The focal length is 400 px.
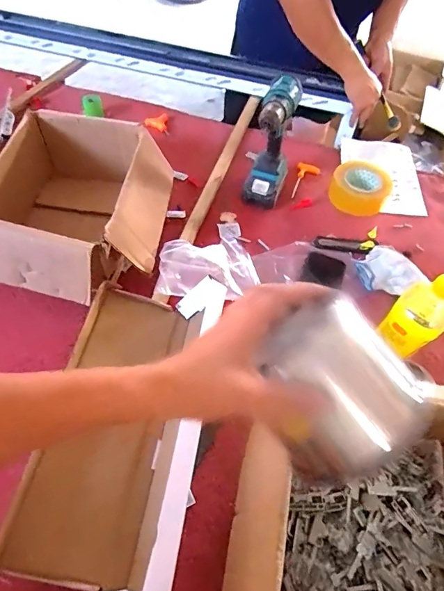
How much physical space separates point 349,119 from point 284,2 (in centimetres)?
34.5

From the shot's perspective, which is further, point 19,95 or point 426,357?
point 19,95

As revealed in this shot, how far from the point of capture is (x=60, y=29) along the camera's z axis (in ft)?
4.028

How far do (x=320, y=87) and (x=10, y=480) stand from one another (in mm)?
1132

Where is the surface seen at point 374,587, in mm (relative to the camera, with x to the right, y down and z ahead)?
(172, 331, 455)

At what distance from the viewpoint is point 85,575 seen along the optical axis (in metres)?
0.481

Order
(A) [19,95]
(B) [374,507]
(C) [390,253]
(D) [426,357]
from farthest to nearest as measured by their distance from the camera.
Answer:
(A) [19,95] > (C) [390,253] > (D) [426,357] > (B) [374,507]

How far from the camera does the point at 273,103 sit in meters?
0.701

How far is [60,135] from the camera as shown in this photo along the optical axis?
83.5cm

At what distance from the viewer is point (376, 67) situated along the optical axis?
105.6 centimetres

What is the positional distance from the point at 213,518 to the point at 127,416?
1.163 feet

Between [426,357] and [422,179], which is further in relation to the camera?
[422,179]

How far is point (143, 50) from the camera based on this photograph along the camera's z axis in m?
1.147

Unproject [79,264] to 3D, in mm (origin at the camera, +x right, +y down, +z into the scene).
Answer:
(-219, -48, 620)

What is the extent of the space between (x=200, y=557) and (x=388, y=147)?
99.9 cm

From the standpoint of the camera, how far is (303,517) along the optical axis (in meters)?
0.495

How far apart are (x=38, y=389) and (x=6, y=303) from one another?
505 millimetres

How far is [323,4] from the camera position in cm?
89.0

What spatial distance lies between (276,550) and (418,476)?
0.247 m

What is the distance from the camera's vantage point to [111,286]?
0.686 meters

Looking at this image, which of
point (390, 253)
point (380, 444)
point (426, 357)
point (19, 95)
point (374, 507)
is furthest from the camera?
point (19, 95)

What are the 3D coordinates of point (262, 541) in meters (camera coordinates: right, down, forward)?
(0.042, 0.261, 0.427)

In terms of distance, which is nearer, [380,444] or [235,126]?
[380,444]
